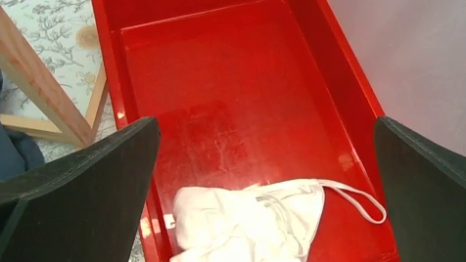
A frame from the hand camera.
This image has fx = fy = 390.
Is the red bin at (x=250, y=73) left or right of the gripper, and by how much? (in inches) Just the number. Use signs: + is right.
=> -1.0
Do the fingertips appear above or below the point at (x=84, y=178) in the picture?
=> above
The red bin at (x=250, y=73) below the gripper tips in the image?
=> no
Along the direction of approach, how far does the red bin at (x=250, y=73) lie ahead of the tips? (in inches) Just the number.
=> 10.6
